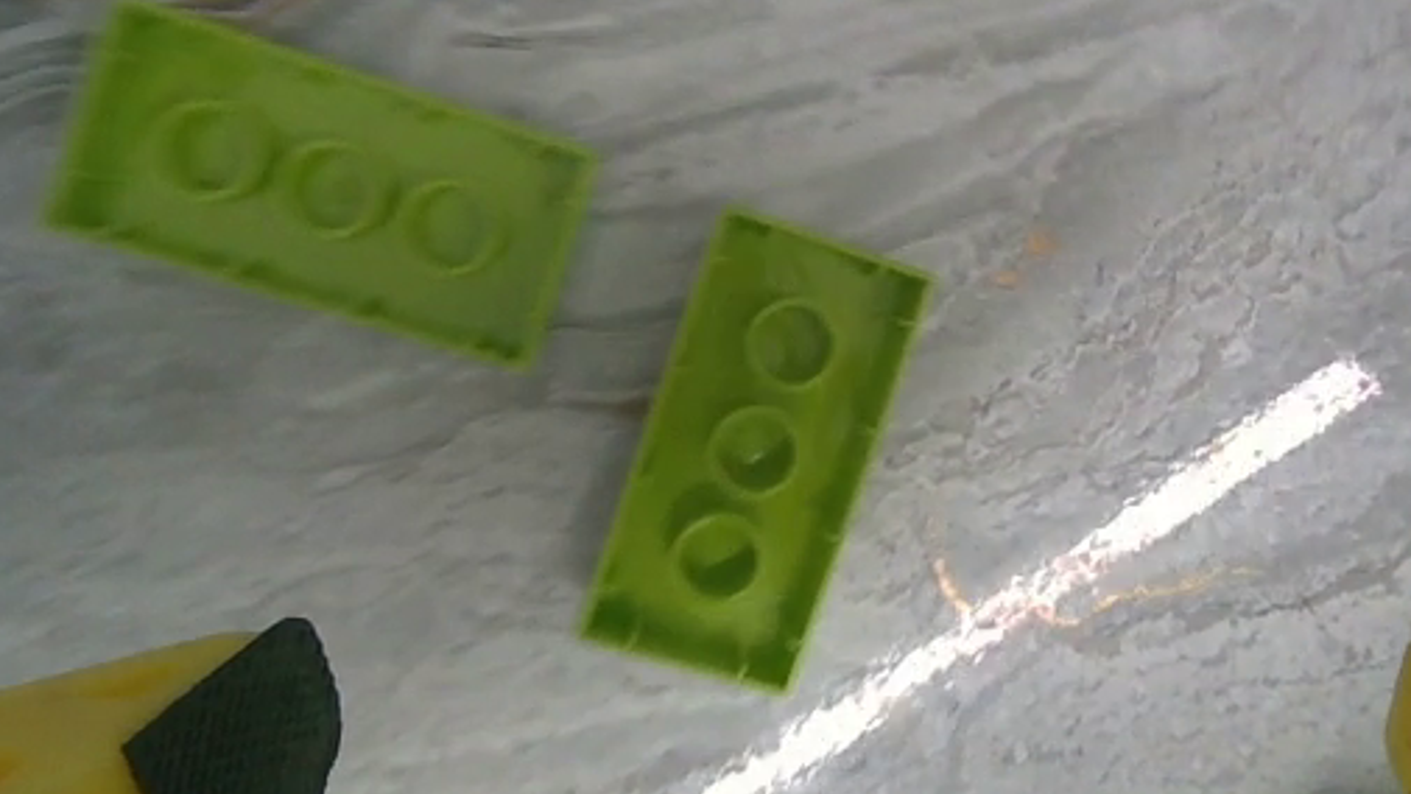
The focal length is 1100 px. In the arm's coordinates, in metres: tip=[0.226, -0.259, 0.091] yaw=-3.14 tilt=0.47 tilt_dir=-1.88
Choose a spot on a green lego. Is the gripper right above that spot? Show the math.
Green lego: at (227, 155)
Where the gripper would land: (777, 525)
Gap right in the picture ≈ -0.073 m
Gap up in the picture ≈ 0.052 m
Picture right, in the arm's axes = (cos(yaw), sin(yaw)) = (cos(-3.14), sin(-3.14)) = (-1.000, -0.002)
Picture up, in the arm's axes = (-sin(yaw), cos(yaw)) = (0.002, -1.000)
Move = gap right × picture right + gap up × picture up = -0.073 × (-1.000, -0.002) + 0.052 × (0.002, -1.000) = (0.073, -0.052) m
Target = tip + move = (0.226, -0.259) + (0.073, -0.052) = (0.299, -0.311) m
Length of the move = √(0.073² + (-0.052)²) = 0.090 m
Lined up (within 0.02 m)? 0.090 ≥ 0.02, so no
